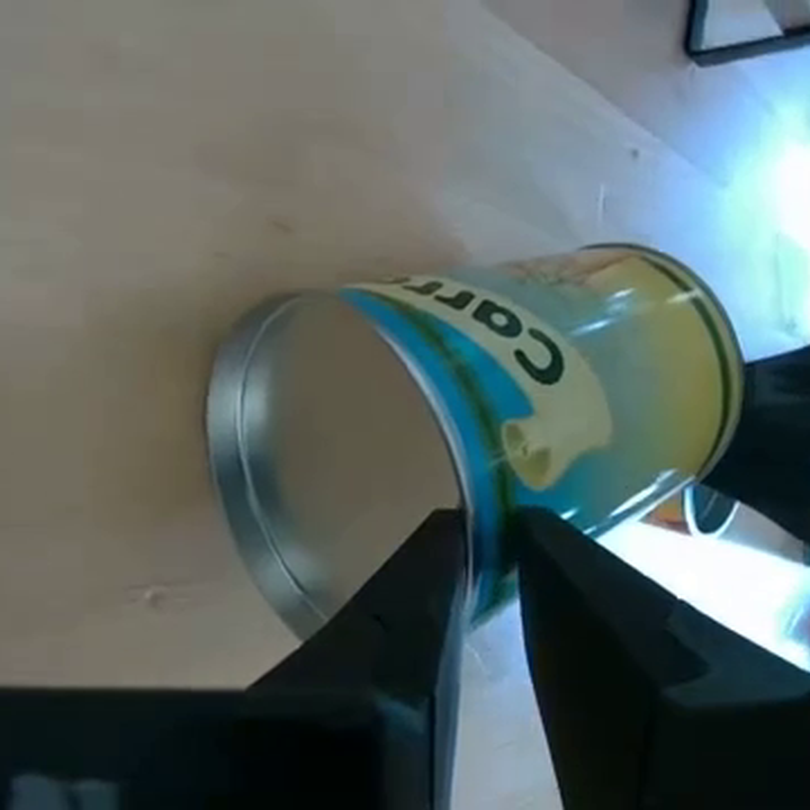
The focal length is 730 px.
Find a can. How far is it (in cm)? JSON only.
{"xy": [493, 390], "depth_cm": 11.0}
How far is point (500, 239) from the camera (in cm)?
20.5
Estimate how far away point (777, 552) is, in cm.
45.2
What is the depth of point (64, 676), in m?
0.132
